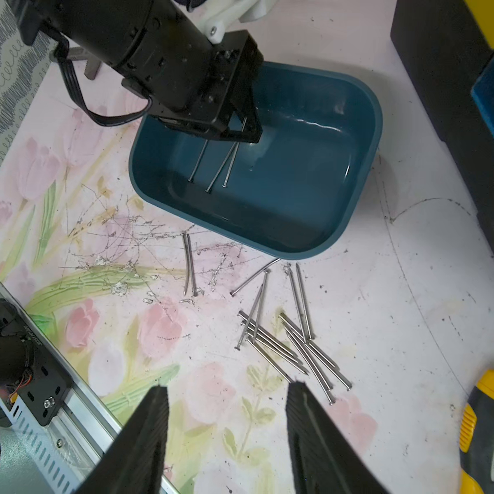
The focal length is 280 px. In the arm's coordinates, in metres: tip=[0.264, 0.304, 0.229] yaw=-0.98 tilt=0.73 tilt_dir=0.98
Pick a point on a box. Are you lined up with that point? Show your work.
Box: pixel (217, 167)
Going straight down, the gripper lands at: (290, 334)
Error right in the picture ≈ -0.084 m
Error up in the picture ≈ 0.186 m
Picture right, in the arm's axes = (cos(yaw), sin(yaw)) = (cos(-0.98), sin(-0.98)) = (0.557, -0.830)
Picture up, in the arm's axes = (-sin(yaw), cos(yaw)) = (0.830, 0.557)
Move = error right × picture right + error up × picture up = -0.084 × (0.557, -0.830) + 0.186 × (0.830, 0.557) = (0.108, 0.173) m
Goal = tip + move = (0.264, 0.304) + (0.108, 0.173) = (0.372, 0.477) m
Distance to move = √(0.108² + 0.173²) = 0.204 m
Lined up (within 0.02 m)? 0.204 ≥ 0.02, so no
